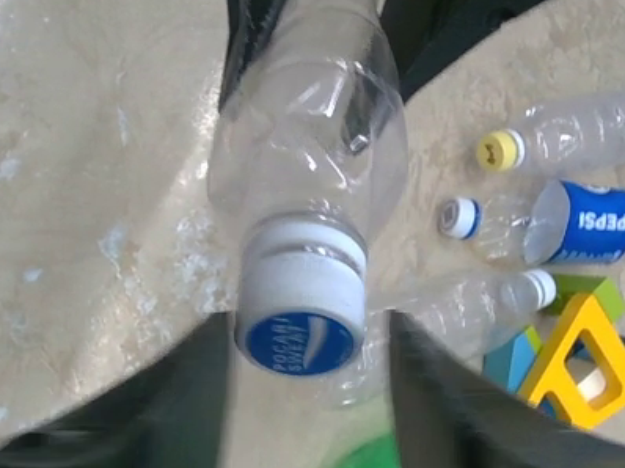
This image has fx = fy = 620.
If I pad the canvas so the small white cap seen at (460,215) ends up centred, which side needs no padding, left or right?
left
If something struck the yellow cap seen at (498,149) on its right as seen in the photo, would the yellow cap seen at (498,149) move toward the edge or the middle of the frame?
the middle
